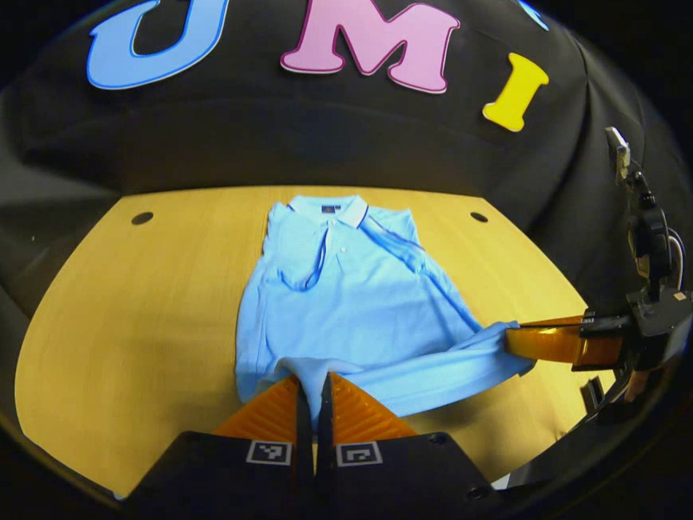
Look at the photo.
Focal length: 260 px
From where this photo was taken, how far away is the light blue polo shirt at (352, 289)? (in m) Format: JSON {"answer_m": 0.355}
How far is the wooden table at (128, 329) from me, looking through this camera? (in m) Format: JSON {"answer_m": 0.234}
What distance is point (506, 258) from the camera at? (in m) Format: JSON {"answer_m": 0.490}
From where this photo was taken, how far away is point (194, 272)? (in m) Format: JSON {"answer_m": 0.335}
What's the camera's distance to point (413, 327)? (in m) Format: JSON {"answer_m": 0.319}
what depth is point (161, 337) at
(in m) Format: JSON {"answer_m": 0.243}
Please report the distance between the lens and point (291, 243). (in m) Format: JSON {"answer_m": 0.408}
